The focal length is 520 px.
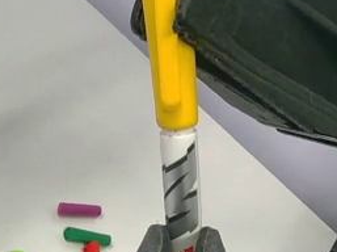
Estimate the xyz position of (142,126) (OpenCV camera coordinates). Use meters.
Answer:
(-0.031, 0.002, 0.638)

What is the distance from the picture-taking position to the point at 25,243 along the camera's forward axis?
0.43m

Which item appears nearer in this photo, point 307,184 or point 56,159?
point 56,159

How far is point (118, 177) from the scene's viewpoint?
54.8 centimetres

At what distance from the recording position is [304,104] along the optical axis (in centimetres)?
14.8

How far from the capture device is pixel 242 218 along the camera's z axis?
0.61m

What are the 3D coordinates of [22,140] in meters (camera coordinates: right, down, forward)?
(-0.141, 0.016, 0.517)

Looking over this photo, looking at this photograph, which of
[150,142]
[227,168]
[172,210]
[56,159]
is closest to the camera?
[172,210]

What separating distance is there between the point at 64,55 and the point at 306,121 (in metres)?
0.54

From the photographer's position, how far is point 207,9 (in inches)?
4.94

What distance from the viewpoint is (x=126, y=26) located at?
819 millimetres

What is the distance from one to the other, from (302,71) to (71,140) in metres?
0.43

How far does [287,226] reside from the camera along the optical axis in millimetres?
650

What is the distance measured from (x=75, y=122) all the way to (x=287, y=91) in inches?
17.92

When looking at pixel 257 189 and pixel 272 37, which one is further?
pixel 257 189

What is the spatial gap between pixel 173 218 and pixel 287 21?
0.06 metres

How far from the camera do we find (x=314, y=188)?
2.387 ft
